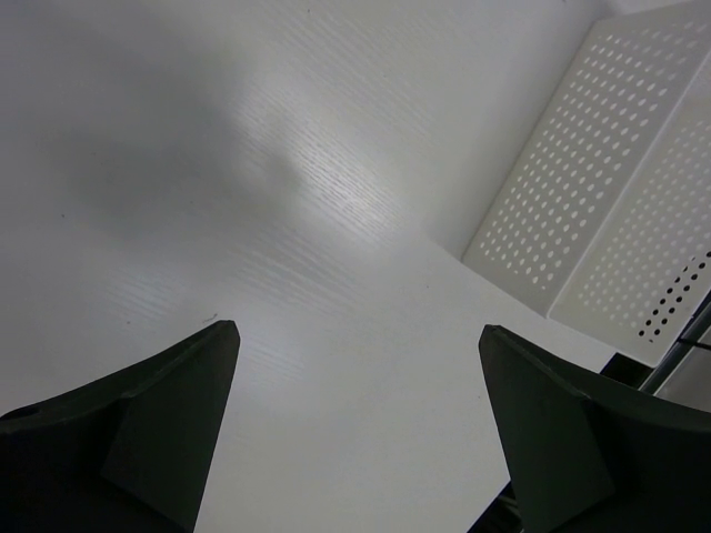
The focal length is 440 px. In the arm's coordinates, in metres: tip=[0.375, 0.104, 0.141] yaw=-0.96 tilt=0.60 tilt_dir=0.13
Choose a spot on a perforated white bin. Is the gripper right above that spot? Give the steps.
Perforated white bin: at (593, 233)
Spot straight below the gripper: (286, 231)
Error right in the picture ≈ 0.160 m
Error up in the picture ≈ 0.007 m
Picture right, in the arm's axes = (cos(yaw), sin(yaw)) = (cos(-0.96), sin(-0.96)) = (0.574, -0.819)
Picture up, in the arm's axes = (-sin(yaw), cos(yaw)) = (0.819, 0.574)
Move = error right × picture right + error up × picture up = 0.160 × (0.574, -0.819) + 0.007 × (0.819, 0.574) = (0.098, -0.127) m
New position = tip + move = (0.375, 0.104) + (0.098, -0.127) = (0.473, -0.023) m
Distance to move = √(0.098² + (-0.127)²) = 0.160 m
Lined up (within 0.02 m)? 0.160 ≥ 0.02, so no
